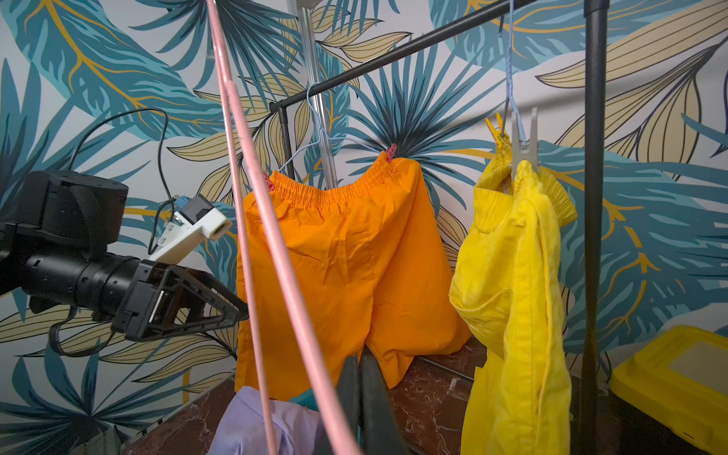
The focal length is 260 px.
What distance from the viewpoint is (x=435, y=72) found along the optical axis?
0.63 m

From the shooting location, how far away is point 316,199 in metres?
0.54

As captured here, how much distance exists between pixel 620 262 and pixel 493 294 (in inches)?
17.73

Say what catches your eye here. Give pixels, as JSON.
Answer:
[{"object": "pink hanger", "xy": [282, 252]}]

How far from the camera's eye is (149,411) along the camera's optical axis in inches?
24.86

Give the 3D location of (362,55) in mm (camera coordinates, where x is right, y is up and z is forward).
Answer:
(14, 463, 753)

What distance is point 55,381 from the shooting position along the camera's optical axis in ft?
1.70

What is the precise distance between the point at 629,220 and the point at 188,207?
70.1 cm

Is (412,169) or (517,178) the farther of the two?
(412,169)

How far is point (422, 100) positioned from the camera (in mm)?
667

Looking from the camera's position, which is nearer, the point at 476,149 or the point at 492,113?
the point at 492,113

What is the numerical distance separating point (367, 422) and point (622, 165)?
61.4 centimetres

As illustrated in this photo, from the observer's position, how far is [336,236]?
0.50 meters

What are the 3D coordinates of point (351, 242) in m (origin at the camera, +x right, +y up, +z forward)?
(-0.013, -0.035, 0.511)

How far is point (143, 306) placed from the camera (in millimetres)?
238

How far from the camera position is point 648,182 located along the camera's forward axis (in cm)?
43.0

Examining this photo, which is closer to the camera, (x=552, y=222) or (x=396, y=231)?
(x=552, y=222)

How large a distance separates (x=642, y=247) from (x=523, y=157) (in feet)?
1.48
